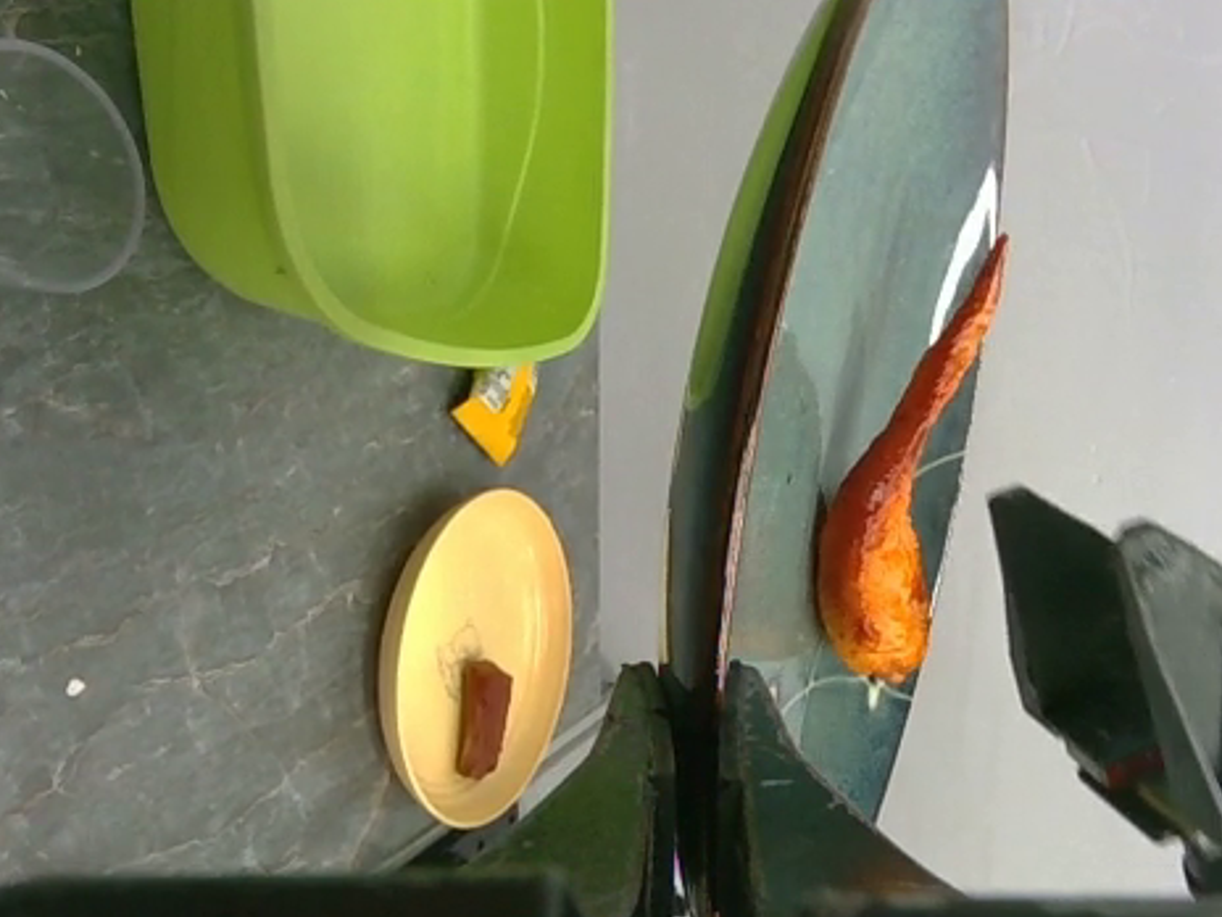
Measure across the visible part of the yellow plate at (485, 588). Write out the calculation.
Actual size ≈ 19.5 cm
Edge pixels: (475, 499), (475, 826)
Size in the image = 826 - 499 = 327 px
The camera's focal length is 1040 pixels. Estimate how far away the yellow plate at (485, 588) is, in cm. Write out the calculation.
Depth = focal length · actual size / size in the image = 1040 · 19.5 / 327 = 62.0 cm
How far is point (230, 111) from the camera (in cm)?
34.3
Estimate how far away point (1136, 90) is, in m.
0.680
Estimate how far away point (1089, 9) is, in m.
0.680
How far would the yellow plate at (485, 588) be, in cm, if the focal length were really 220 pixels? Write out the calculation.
Depth = focal length · actual size / size in the image = 220 · 19.5 / 327 = 13.1 cm
